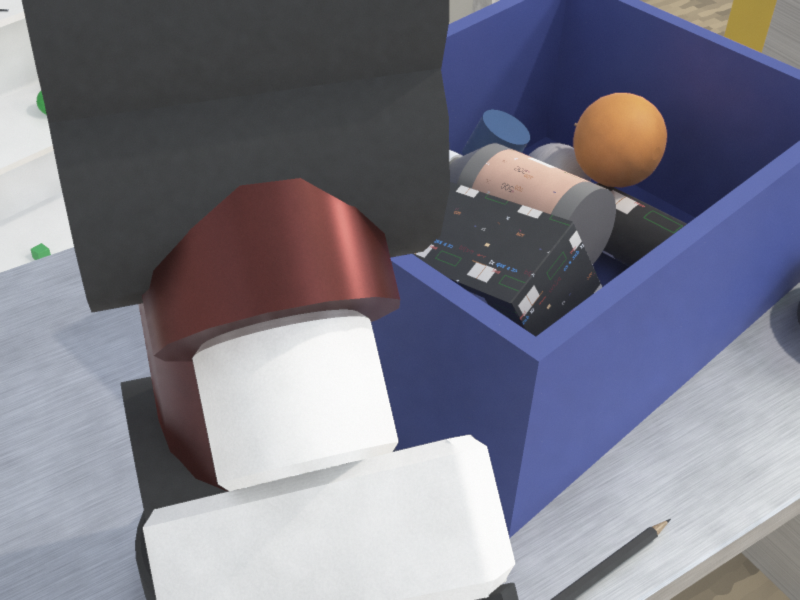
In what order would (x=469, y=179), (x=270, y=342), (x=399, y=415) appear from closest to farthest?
1. (x=270, y=342)
2. (x=399, y=415)
3. (x=469, y=179)

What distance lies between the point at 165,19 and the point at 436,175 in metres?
0.09

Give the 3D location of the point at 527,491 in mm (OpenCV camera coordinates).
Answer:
(82, 124, 688)

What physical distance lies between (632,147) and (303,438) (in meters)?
0.61

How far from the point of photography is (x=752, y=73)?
2.812 feet

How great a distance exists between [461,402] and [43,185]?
75.79 inches

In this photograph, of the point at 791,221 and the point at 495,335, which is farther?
the point at 791,221

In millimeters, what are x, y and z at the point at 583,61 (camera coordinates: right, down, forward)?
(169, -219, 978)

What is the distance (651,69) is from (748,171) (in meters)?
0.12

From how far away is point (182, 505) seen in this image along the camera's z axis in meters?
0.33

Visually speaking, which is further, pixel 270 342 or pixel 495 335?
pixel 495 335

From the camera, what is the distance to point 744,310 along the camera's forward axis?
0.83 metres

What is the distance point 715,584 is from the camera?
173.1cm

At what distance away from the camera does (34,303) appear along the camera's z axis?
0.86 metres

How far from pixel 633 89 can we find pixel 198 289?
0.72 meters

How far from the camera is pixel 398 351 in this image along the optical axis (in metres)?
0.70

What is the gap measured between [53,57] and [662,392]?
60.4cm

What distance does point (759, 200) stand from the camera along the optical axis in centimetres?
72.6

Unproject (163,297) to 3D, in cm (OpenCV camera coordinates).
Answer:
(-7.0, -0.1, 31.4)

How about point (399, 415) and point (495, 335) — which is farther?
point (399, 415)

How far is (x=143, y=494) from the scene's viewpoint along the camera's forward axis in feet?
1.81

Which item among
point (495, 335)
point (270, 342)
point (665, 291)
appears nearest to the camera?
point (270, 342)

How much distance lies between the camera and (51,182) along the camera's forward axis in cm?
238.9
